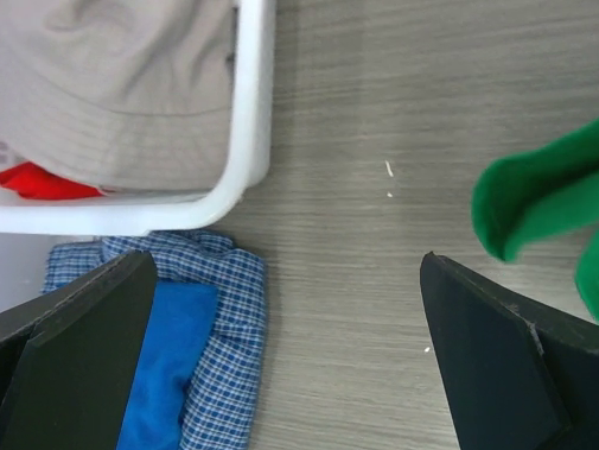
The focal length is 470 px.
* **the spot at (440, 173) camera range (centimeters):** 30.1
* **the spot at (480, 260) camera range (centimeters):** 29.0
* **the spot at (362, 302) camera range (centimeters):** 31.3
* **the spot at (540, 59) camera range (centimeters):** 28.4
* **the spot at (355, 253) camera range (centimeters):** 31.7
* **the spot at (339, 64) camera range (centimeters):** 33.0
